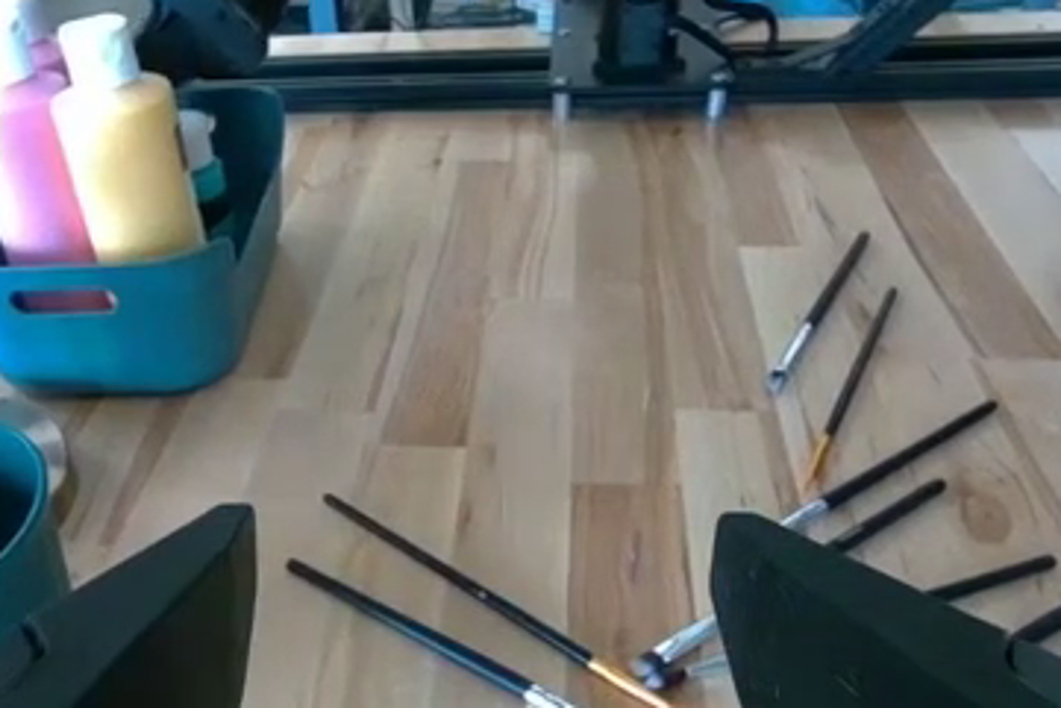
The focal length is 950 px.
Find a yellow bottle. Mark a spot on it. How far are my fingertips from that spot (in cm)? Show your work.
Where the fingertips would meet: pixel (496, 570), depth ≈ 11.0 cm
Yellow bottle: pixel (113, 113), depth ≈ 37.8 cm
Ahead = object depth - fingertip depth = 37.8 - 11.0 = 26.8 cm
Right of the fingertips ≈ -12.8 cm
Down from the fingertips ≈ -13.5 cm
Total distance = √(ahead² + right² + down²) = √(26.8² + (-12.8)² + (-13.5)²) = 32.6 cm
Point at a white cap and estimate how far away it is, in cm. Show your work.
Position in the image: (92, 39)
Edge pixels: (90, 19), (108, 90)
Size in pixels = √((108 - 90)² + (90 - 19)²) = 73 px
Actual size ≈ 2.7 cm
Depth = focal length · actual size / size in pixels = 950 · 2.7 / 73 = 35.1 cm
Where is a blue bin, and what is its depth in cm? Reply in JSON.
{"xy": [151, 348], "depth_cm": 42.7}
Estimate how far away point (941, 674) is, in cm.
6.9
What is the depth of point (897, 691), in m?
0.074
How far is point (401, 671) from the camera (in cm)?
32.0
